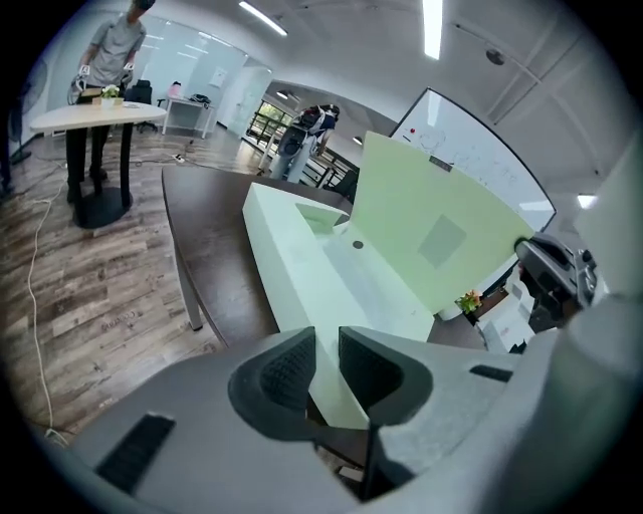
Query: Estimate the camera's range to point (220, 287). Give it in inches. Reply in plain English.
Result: The distance between the lens and point (220, 287) is 5.1 in.
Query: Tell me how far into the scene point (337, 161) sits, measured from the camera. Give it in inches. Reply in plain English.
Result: Looking through the camera, point (337, 161) is about 116.3 in away.
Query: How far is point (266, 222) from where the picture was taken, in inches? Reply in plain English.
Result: Point (266, 222) is at a depth of 6.2 in.
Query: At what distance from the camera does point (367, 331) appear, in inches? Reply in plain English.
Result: The camera is separated from point (367, 331) by 3.5 in.
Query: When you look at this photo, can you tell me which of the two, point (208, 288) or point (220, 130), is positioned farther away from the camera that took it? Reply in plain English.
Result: Comparing point (220, 130) and point (208, 288), the more distant object is point (220, 130).
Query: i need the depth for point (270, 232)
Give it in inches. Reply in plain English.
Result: From where the picture was taken, point (270, 232) is about 5.9 in away.
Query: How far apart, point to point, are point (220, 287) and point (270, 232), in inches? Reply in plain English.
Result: The segment joining point (220, 287) and point (270, 232) has a length of 3.0 in.
